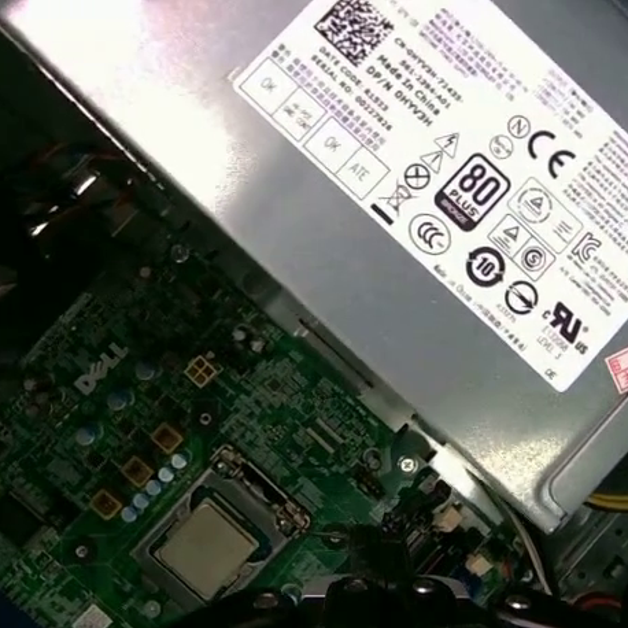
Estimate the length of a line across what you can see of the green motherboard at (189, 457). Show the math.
True span ~ 16.1 cm
Opposite edges: (35, 622), (300, 340)
Apparent span = sqrt((300 - 35)**2 + (622 - 340)**2) = 387 px
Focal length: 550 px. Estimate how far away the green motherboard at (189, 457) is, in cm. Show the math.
Depth = focal length * true span / apparent span = 550 * 16.1 / 387 = 22.9 cm
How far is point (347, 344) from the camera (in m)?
0.092
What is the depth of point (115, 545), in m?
0.226
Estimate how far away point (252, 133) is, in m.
0.091
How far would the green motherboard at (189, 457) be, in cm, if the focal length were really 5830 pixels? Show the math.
Depth = focal length * true span / apparent span = 5830 * 16.1 / 387 = 242.5 cm
